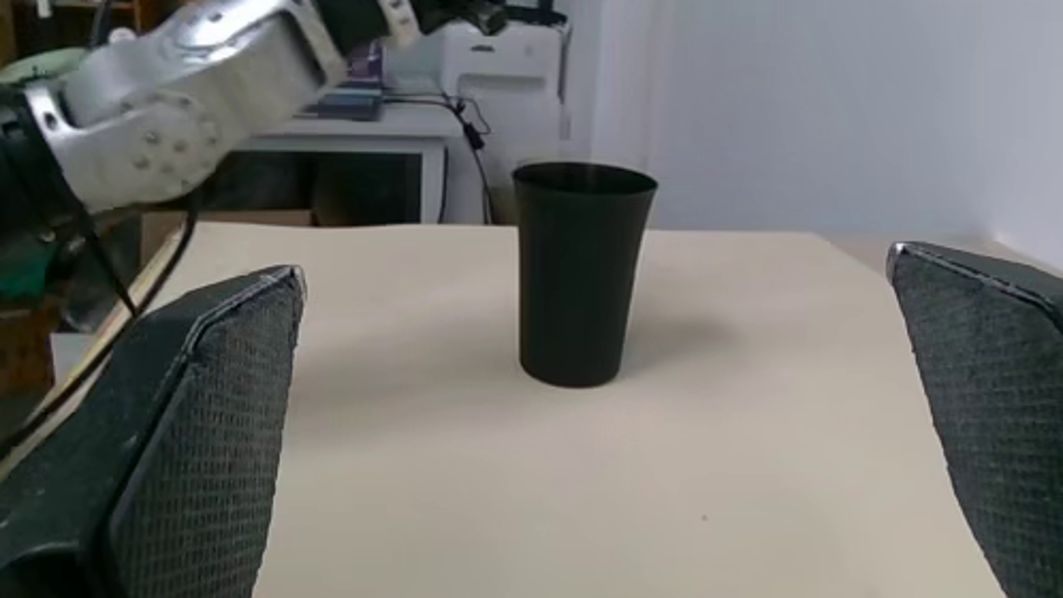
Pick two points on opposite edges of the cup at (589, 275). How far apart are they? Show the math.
Actual span ≈ 6.4 cm
Opposite edges: (521, 275), (635, 275)
Apparent span = 635 - 521 = 114 px
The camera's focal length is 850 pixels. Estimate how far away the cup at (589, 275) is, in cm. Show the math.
Distance = focal length * actual span / apparent span = 850 * 6.4 / 114 = 47.7 cm
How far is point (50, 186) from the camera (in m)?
0.340
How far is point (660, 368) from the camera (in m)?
0.503
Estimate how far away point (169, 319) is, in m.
0.076
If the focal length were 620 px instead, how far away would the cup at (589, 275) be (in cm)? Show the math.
Distance = focal length * actual span / apparent span = 620 * 6.4 / 114 = 34.8 cm
